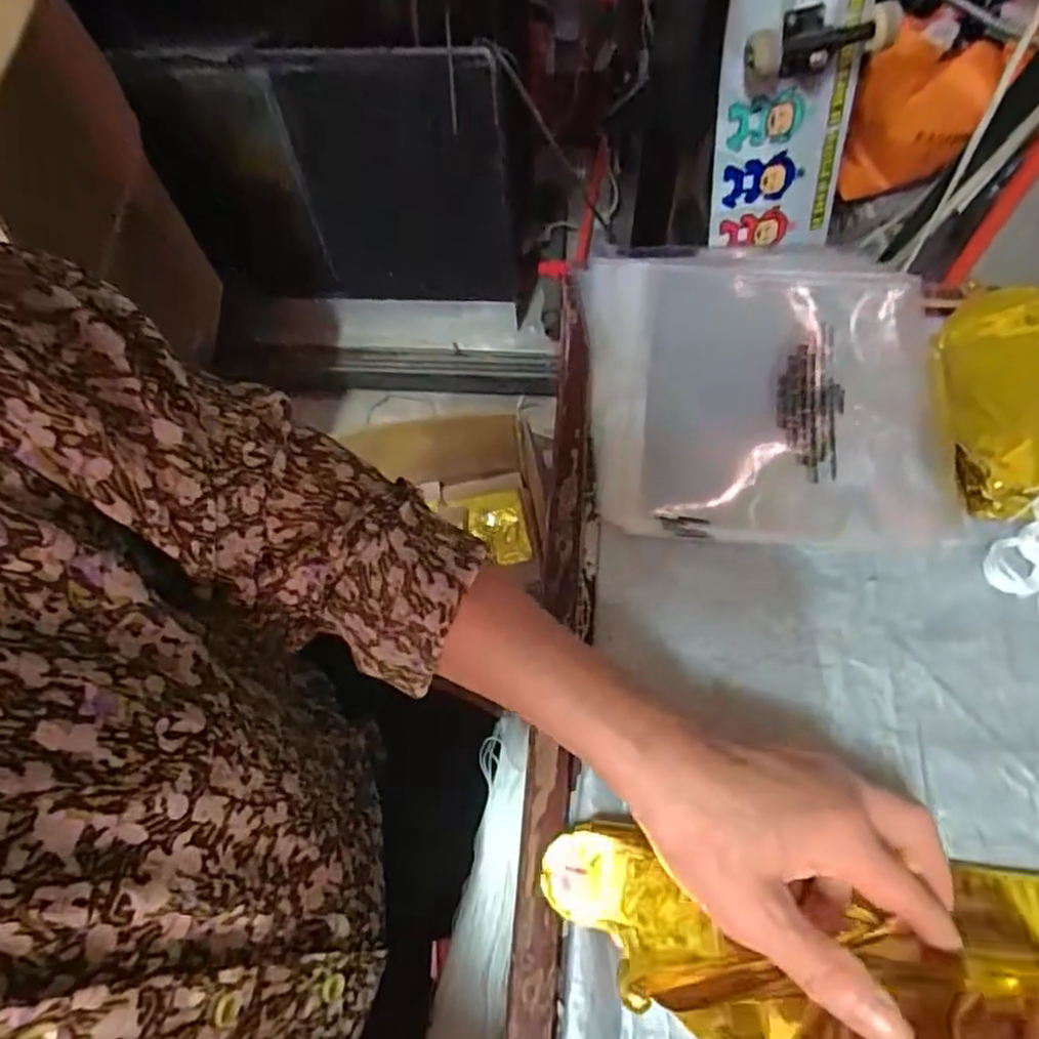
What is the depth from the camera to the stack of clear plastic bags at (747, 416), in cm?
44.7
